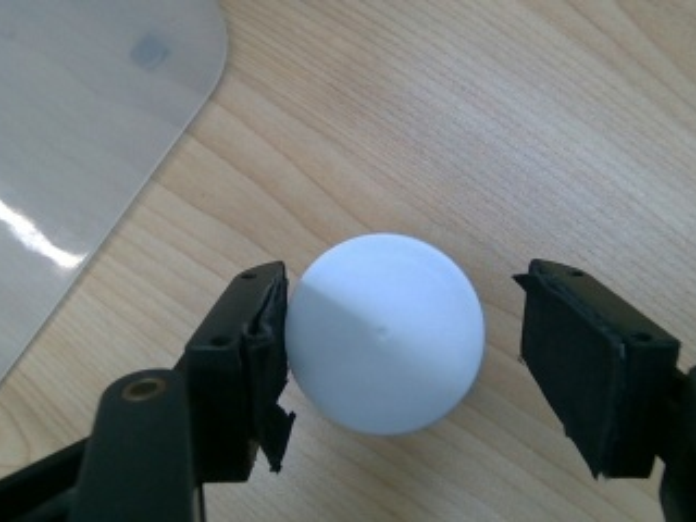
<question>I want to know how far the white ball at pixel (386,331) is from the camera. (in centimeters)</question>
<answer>roughly 9.3 centimeters</answer>
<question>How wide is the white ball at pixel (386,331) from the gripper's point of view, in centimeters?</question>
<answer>roughly 3.9 centimeters</answer>
